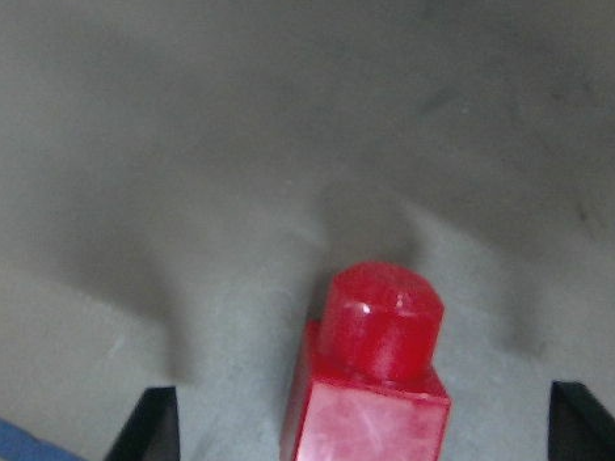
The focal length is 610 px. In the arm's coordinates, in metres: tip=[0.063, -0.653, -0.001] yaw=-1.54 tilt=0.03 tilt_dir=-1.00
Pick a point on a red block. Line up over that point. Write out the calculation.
Red block: pixel (369, 407)
Spot straight below the gripper: (359, 397)
Error right in the image ≈ -0.002 m
Error up in the image ≈ 0.013 m
Image right, in the arm's axes = (cos(yaw), sin(yaw)) = (cos(-1.54), sin(-1.54)) = (0.031, -1.000)
Image up, in the arm's axes = (-sin(yaw), cos(yaw)) = (1.000, 0.031)
Move = error right · image right + error up · image up = -0.002 · (0.031, -1.000) + 0.013 · (1.000, 0.031) = (0.013, 0.002) m
Goal = tip + move = (0.063, -0.653) + (0.013, 0.002) = (0.076, -0.651) m
Distance to move = √(0.013² + 0.002²) = 0.013 m
Lined up to begin with (within 0.02 m)? 0.013 < 0.02, so yes
